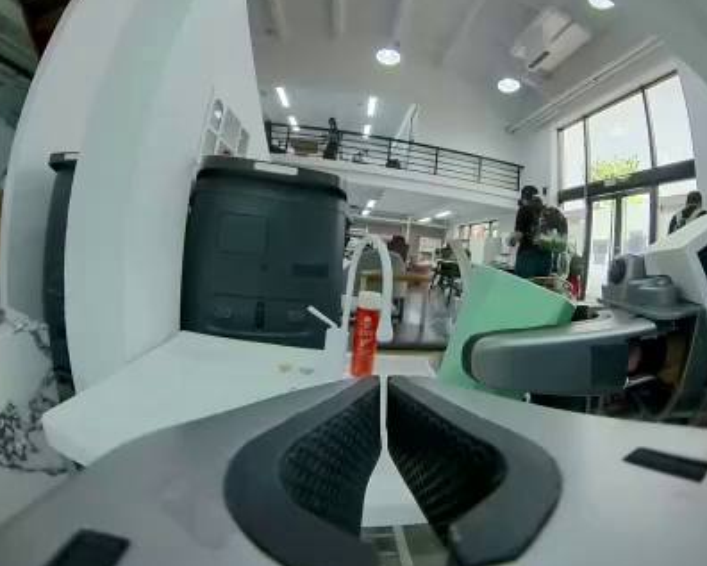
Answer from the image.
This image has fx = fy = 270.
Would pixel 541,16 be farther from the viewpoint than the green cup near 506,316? yes
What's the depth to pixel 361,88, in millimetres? 5184
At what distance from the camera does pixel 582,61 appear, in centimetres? 298.5
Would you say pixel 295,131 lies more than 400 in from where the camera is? no
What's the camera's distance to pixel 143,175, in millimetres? 494
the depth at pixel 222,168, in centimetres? 71.7
